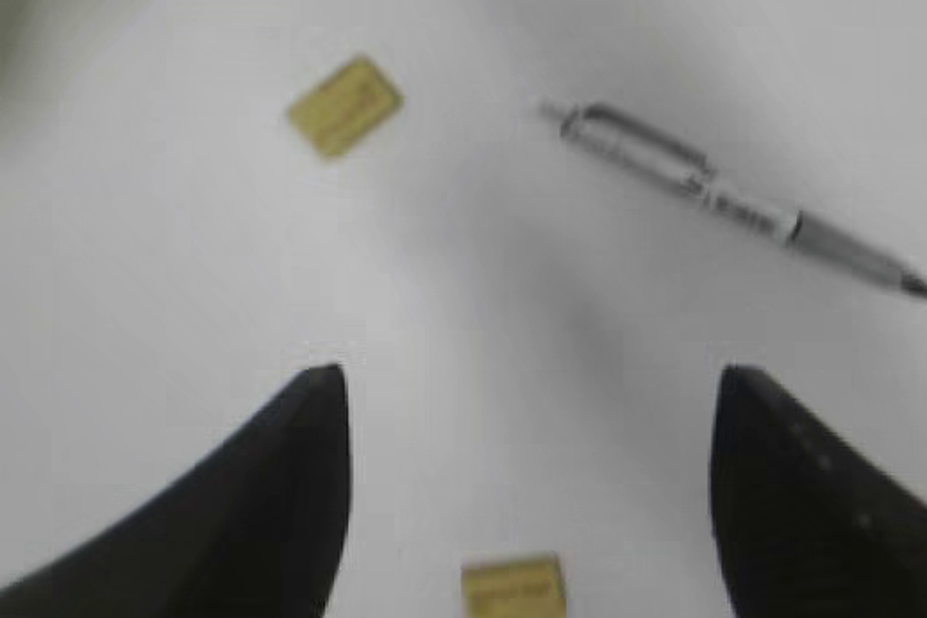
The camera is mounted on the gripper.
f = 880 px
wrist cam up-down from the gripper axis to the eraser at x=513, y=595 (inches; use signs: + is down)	6.6
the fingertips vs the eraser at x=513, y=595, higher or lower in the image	higher
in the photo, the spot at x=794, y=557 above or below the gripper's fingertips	below
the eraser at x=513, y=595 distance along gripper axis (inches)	5.3
